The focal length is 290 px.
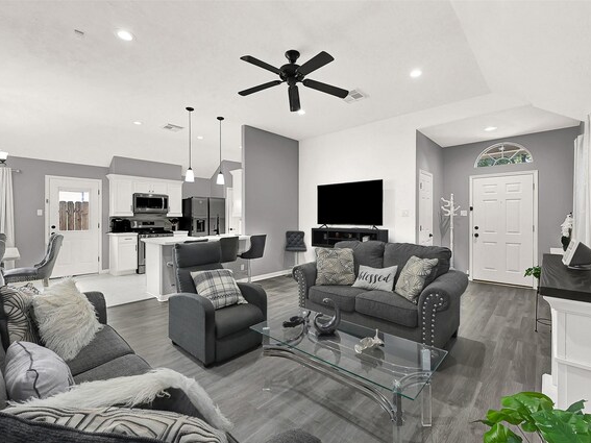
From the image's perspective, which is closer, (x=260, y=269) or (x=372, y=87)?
(x=372, y=87)

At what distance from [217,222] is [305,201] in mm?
3310

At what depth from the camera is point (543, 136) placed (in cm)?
490

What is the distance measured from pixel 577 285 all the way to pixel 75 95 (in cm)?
576

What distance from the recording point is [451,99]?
4267 mm

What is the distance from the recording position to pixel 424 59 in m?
3.24

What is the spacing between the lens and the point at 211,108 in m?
4.65

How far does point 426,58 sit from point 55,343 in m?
4.12

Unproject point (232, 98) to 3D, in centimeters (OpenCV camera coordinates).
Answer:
(-93, -183, 425)

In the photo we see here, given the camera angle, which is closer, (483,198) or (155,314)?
(155,314)

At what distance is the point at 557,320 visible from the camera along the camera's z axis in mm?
1402

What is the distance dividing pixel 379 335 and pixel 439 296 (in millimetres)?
679

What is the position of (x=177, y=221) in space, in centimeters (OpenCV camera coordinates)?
(-337, 0, 816)

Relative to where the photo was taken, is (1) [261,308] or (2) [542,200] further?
(2) [542,200]

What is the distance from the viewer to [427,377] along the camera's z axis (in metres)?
1.61

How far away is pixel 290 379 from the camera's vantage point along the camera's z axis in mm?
2285

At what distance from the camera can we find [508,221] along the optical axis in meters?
5.24

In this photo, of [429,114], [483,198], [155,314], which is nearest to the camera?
[155,314]

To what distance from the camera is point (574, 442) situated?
0.56 m

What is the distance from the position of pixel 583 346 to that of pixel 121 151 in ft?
25.9

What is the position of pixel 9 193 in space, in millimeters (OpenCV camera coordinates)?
(-5725, -561, 5738)

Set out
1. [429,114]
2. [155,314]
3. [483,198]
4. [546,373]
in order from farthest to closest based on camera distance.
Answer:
[483,198] > [429,114] > [155,314] > [546,373]

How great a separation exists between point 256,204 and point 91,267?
173 inches
